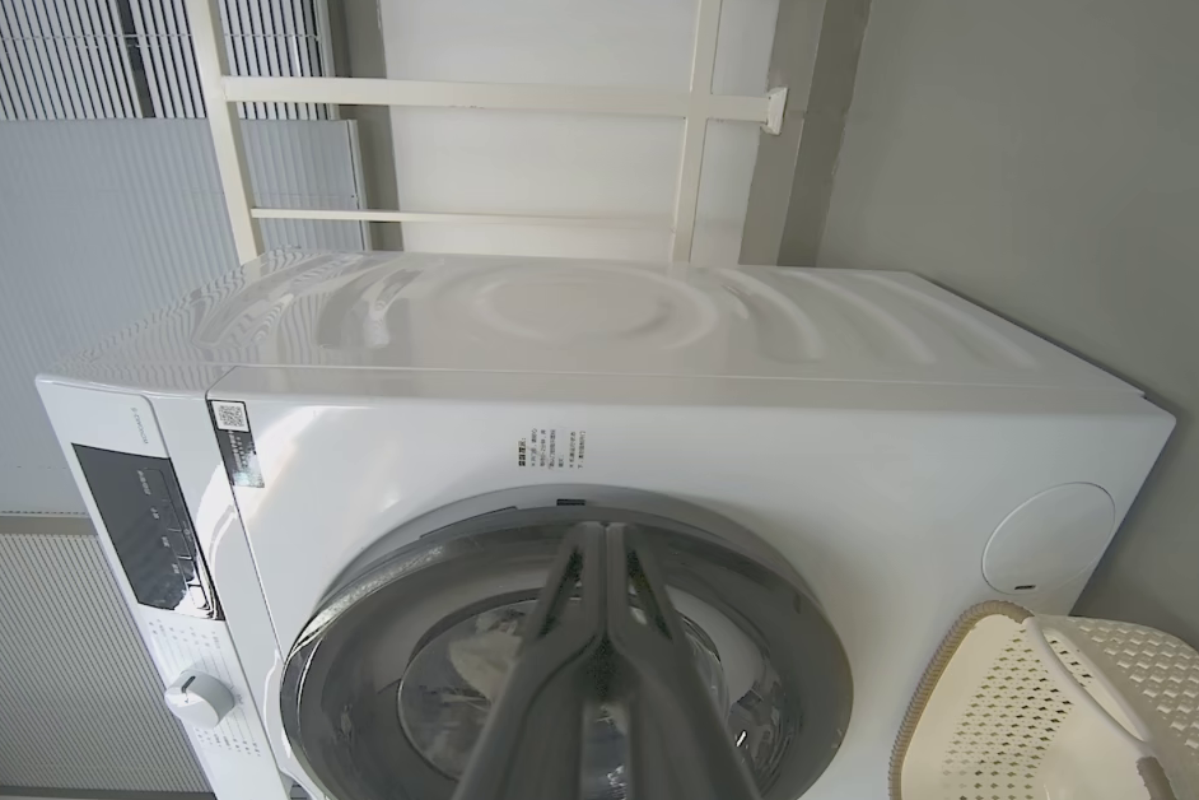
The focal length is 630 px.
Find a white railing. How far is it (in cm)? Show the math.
Pixel: (691, 105)
Endpoints: (209, 121), (780, 121)
Size in the image = 780 - 209 = 571 px
Real size ~ 88.8 cm
Distance from the camera = focal length * real size / size in the image = 630 * 88.8 / 571 = 98.0 cm
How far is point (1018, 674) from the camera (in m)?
0.507
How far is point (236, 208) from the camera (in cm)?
97.1
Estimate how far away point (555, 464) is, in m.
0.422
